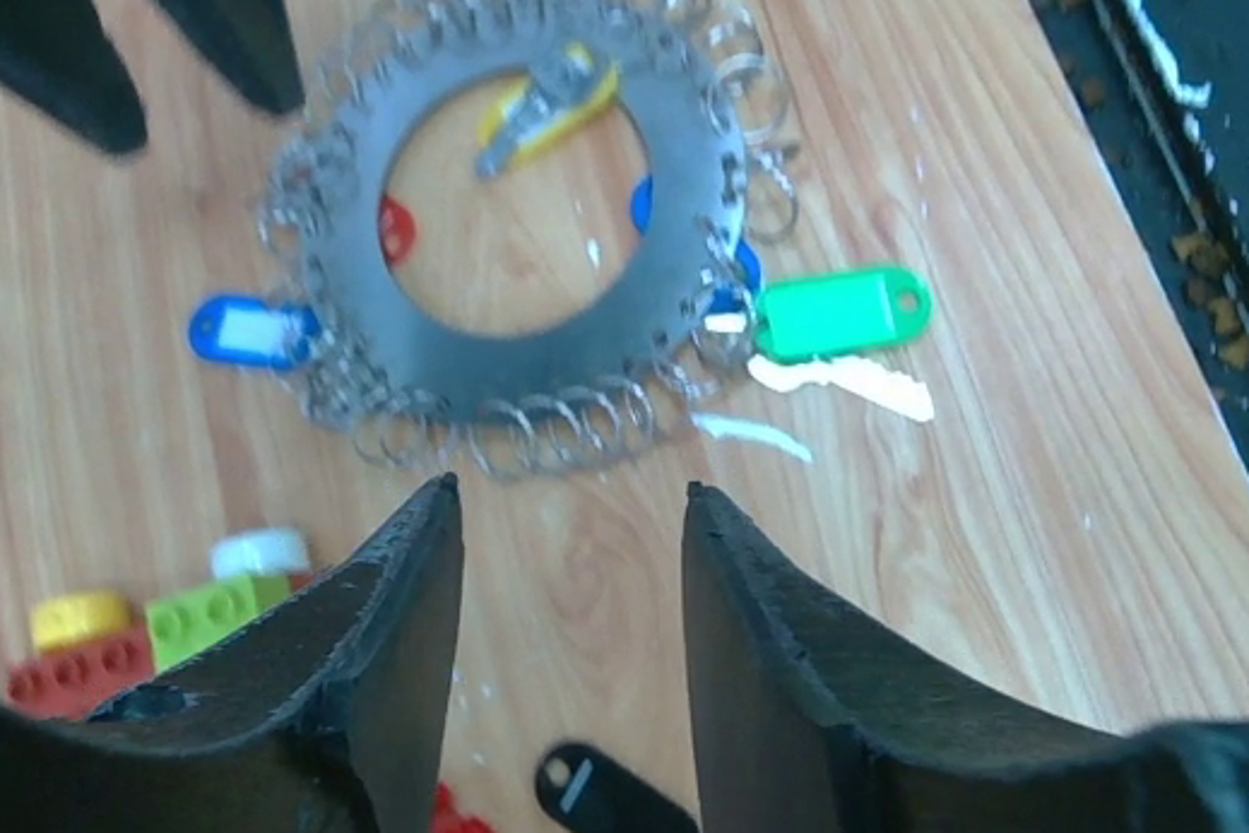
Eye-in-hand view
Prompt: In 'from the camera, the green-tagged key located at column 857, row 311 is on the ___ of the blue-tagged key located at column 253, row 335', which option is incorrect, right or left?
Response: left

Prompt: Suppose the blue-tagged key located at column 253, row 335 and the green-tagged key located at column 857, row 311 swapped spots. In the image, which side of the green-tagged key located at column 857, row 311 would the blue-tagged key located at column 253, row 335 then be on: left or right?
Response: right

